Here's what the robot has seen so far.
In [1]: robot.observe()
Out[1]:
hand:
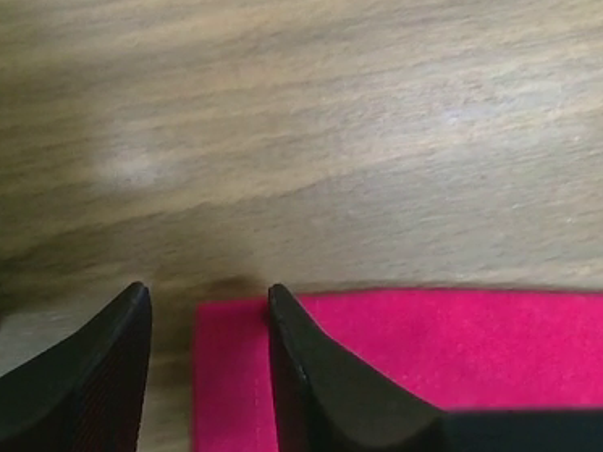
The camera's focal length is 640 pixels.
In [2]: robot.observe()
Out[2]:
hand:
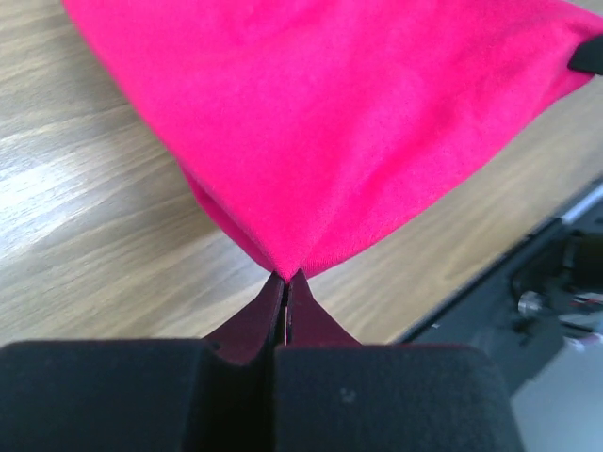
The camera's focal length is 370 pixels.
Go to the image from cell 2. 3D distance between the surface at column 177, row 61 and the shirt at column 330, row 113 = 8.3 centimeters
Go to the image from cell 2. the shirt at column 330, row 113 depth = 20.2 centimeters
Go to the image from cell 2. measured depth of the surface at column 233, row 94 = 19.1 centimeters
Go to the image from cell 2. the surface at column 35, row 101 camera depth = 18.8 centimeters
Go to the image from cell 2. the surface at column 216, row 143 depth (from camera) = 18.2 centimeters
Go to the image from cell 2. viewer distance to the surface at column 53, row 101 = 19.1 centimeters
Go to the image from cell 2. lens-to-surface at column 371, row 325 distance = 28.7 centimeters
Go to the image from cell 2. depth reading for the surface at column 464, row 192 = 32.6 centimeters
